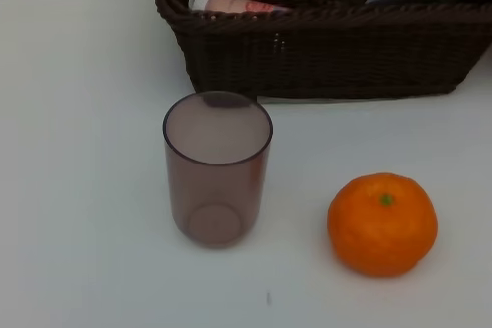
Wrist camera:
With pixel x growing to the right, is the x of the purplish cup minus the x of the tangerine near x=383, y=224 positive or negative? negative
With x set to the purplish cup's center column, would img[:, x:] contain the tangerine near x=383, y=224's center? yes
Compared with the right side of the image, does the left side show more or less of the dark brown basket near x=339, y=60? less
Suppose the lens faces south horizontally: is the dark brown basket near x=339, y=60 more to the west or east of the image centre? west
